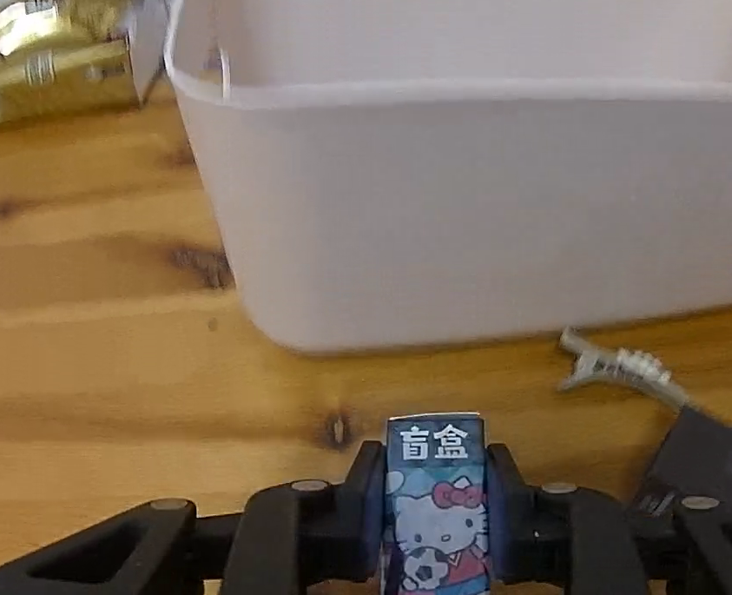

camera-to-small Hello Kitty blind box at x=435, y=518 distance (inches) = 5
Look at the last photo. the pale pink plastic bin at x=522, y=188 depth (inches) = 7
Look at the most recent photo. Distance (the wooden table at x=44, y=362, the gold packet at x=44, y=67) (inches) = 9
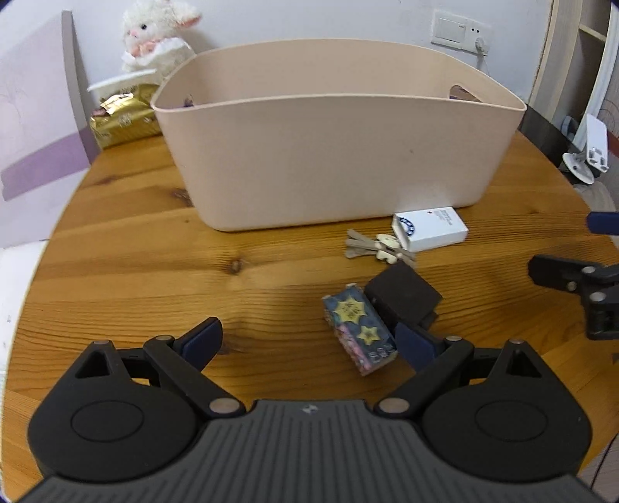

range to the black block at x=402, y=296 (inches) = 7
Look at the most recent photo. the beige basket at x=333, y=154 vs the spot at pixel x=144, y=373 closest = spot at pixel x=144, y=373
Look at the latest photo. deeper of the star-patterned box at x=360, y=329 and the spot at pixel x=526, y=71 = spot at pixel x=526, y=71
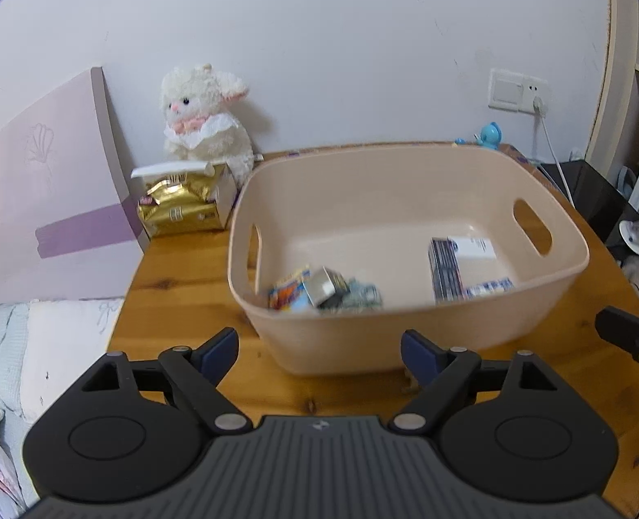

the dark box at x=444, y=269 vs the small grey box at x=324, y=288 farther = dark box
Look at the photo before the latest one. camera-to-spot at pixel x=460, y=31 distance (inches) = 18
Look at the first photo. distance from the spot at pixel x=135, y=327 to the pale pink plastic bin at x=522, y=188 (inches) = 7
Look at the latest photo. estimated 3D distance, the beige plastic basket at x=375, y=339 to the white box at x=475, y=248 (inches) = 9
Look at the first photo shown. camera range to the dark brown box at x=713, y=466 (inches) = 7
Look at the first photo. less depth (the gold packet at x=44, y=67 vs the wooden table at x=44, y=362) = wooden table
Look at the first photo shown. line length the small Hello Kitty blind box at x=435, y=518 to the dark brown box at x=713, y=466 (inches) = 4
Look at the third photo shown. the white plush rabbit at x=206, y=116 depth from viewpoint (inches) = 17
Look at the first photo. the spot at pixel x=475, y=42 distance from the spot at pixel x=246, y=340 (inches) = 8
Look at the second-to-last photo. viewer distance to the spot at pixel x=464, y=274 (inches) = 8
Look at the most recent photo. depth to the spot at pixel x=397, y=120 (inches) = 22
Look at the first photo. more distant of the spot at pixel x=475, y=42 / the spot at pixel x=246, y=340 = spot at pixel x=475, y=42
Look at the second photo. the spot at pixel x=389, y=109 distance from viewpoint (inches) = 6
